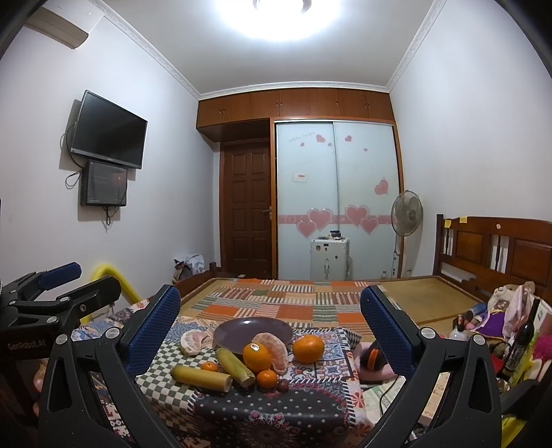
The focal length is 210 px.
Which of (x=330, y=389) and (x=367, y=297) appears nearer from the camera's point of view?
(x=367, y=297)

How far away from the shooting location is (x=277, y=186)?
7.979 feet

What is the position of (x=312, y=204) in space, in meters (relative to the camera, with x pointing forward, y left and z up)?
(2.365, -0.481, 0.270)

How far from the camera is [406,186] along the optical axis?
6.750 ft

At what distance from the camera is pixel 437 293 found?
103.2 cm

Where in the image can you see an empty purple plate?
[254, 329]

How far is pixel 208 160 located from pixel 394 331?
321.4 cm

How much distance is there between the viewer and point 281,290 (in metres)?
1.381

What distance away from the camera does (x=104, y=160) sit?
107.2cm

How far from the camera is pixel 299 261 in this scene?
2.408 meters

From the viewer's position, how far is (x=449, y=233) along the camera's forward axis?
1222 mm

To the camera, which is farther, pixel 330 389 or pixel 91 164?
pixel 91 164

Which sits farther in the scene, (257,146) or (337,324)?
(257,146)

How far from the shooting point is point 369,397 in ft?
1.244

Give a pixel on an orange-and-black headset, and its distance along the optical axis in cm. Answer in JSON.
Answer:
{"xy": [373, 357], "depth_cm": 46.0}

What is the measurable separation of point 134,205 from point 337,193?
2056 millimetres

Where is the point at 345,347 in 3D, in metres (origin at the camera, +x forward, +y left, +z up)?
(0.421, -0.178, -0.277)

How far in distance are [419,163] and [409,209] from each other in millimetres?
522

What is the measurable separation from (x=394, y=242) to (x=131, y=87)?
3107 millimetres
